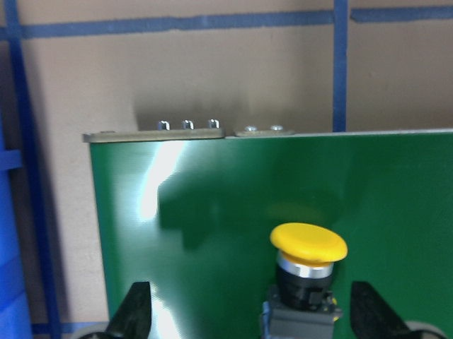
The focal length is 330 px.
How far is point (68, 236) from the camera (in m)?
0.27
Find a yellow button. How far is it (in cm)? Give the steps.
Pixel: (310, 244)
Edges: (271, 234), (346, 254)
Size in the image = √((346 − 271)² + (254 − 234)²) = 78 px
Physical size ≈ 4.4 cm
Depth = focal length × physical size ÷ size in the image = 330 × 4.4 ÷ 78 = 18.6 cm
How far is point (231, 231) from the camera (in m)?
0.19
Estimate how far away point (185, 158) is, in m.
0.19
